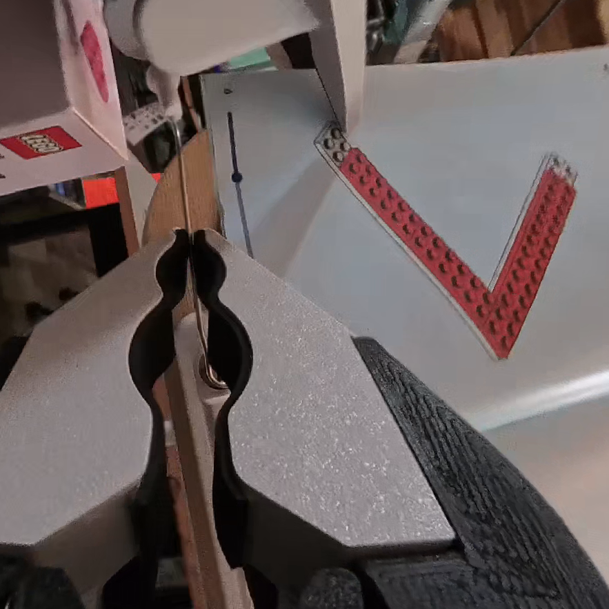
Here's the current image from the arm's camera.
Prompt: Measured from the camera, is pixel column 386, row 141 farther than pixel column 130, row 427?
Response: yep

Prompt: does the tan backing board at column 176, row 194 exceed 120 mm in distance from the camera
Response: yep

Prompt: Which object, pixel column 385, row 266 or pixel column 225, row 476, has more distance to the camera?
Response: pixel column 385, row 266

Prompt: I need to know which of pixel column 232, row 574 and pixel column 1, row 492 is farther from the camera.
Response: pixel column 232, row 574

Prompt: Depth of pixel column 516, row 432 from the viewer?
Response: around 169 mm

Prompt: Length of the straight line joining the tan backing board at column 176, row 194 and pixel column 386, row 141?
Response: around 65 mm

